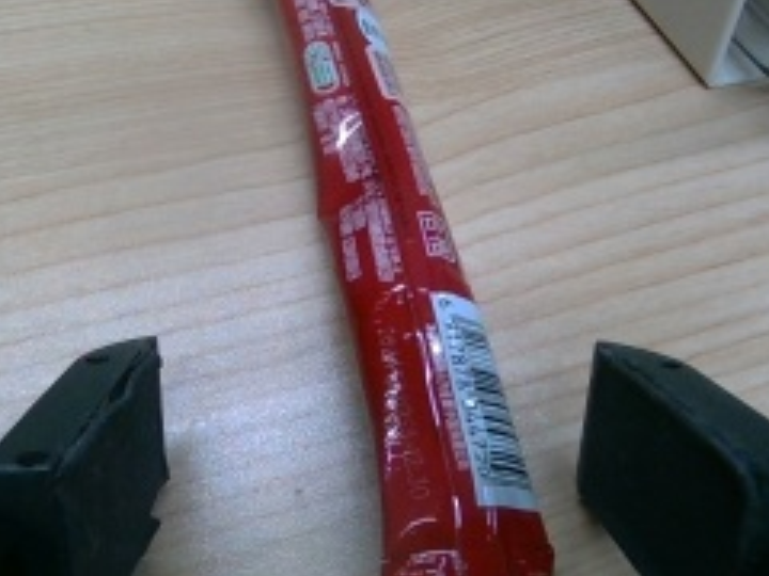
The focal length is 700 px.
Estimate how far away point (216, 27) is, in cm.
16.1
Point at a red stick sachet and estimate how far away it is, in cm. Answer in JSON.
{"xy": [466, 539], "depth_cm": 9.1}
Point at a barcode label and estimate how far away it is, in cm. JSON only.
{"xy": [504, 488], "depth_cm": 9.5}
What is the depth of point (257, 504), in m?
0.106
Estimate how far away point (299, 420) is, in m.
0.113
